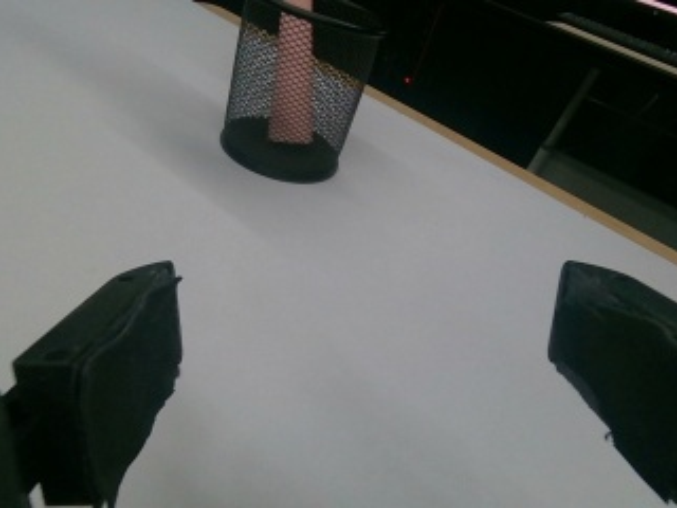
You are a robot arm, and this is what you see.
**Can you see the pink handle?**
yep

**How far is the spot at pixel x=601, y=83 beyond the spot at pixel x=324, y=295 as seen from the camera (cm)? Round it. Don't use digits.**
one hundred twenty-two centimetres

